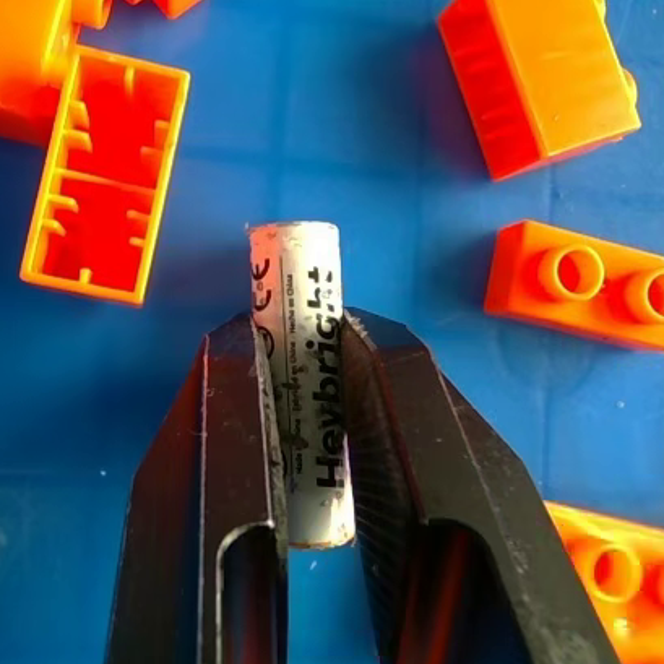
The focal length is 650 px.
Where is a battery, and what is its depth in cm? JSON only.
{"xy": [297, 374], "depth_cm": 9.3}
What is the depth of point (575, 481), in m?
0.12
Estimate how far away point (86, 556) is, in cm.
10.9
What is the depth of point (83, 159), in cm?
10.1
